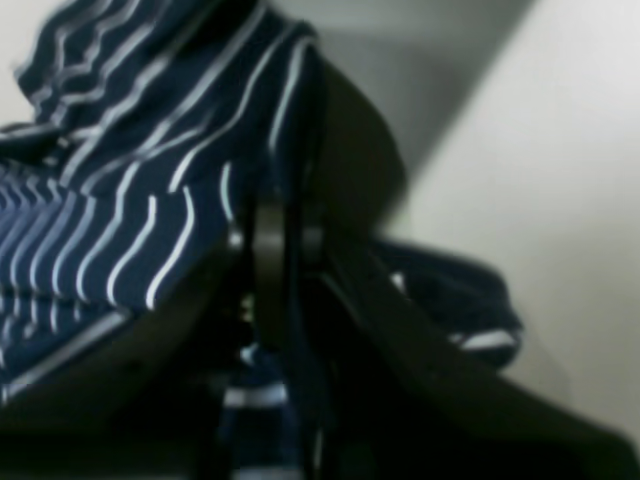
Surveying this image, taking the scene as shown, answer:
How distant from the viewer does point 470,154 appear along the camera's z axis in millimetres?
130

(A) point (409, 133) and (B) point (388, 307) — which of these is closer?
(B) point (388, 307)

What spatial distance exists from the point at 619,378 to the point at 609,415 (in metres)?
0.011

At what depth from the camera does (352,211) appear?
0.452 feet

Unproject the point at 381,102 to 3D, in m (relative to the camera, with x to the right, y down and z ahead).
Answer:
(0.023, -0.053, 0.145)

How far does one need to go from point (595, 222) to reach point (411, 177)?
5.6cm

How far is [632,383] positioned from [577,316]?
21mm

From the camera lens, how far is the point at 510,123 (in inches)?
4.97

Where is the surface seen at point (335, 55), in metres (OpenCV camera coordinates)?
(0.006, -0.078, 0.155)

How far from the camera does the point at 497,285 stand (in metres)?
0.119

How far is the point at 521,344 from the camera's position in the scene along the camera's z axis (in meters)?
0.117

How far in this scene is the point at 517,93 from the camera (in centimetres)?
12.6

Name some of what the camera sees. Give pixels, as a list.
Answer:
- cloth (75, 219)

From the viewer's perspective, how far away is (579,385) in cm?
11.4

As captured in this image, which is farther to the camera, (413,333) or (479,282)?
(479,282)

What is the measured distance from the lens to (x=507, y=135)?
4.97 inches

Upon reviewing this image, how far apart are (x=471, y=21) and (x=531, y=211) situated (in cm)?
7.0
